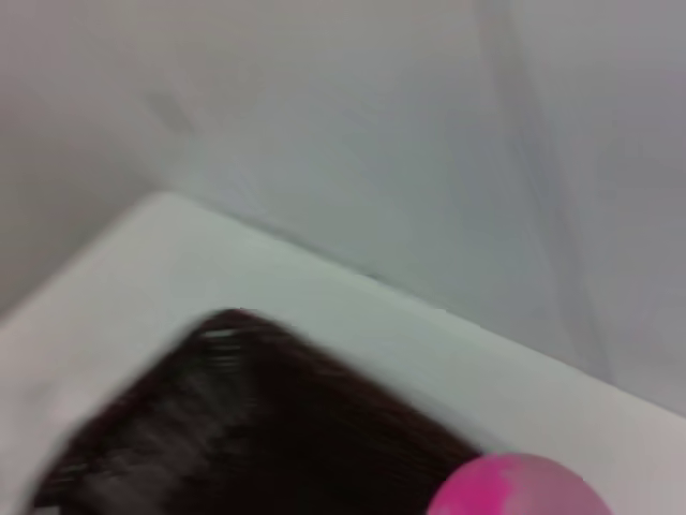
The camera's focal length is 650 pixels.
The real-world distance between the surface at column 634, row 283 and the basket seen at column 247, row 429 is approximately 0.29 m.
The surface at column 58, row 217 lies at a distance from the surface at column 228, row 338 of about 0.65 m.
The distance from the camera to the basket seen at column 247, row 429 is 0.48 m.
The surface at column 634, row 283 lies at roughly 0.30 m from the camera.
Taking depth into account, the surface at column 563, row 288 and the surface at column 361, row 490 are 0.18 m apart.
